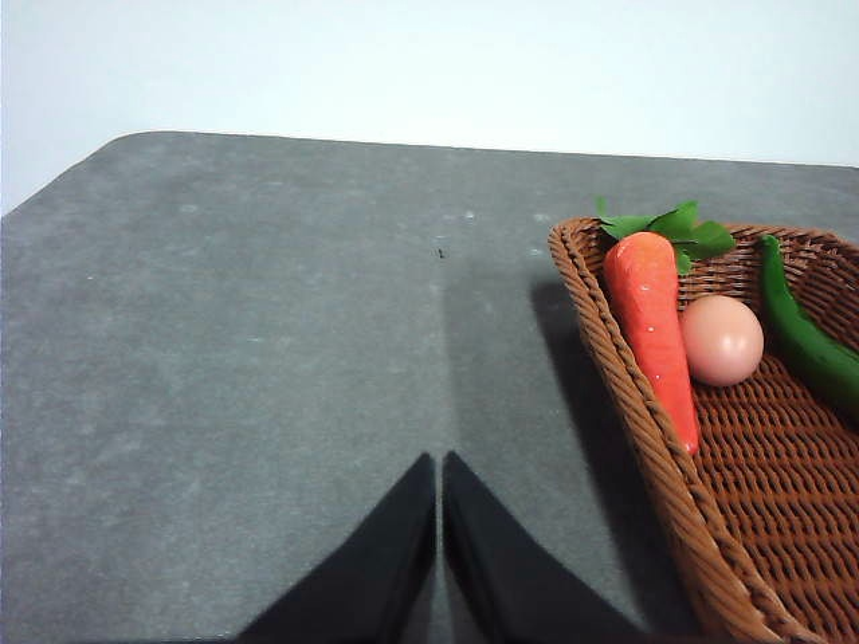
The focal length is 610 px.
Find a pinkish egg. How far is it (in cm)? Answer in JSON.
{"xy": [722, 334], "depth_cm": 31.3}
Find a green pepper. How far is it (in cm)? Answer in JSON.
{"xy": [812, 354], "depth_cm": 33.0}
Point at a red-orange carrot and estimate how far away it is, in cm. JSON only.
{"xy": [639, 267], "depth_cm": 33.5}
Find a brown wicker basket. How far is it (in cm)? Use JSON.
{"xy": [759, 513], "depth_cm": 26.1}
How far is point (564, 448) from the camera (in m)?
0.303
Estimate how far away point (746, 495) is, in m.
0.269
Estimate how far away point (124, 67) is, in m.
0.653
